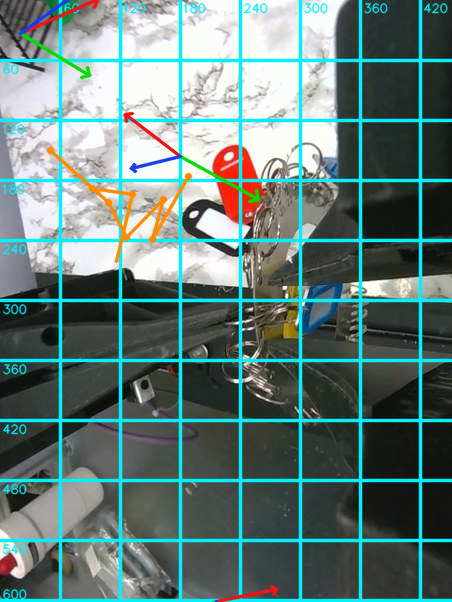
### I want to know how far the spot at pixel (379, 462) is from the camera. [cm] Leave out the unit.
4.4

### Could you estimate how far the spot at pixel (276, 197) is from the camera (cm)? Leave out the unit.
17.7

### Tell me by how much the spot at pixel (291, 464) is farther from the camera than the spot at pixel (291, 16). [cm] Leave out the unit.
12.0

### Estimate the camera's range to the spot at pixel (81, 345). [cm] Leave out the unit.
15.4

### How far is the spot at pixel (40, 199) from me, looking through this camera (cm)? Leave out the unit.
55.9

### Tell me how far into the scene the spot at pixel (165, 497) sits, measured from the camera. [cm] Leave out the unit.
58.2

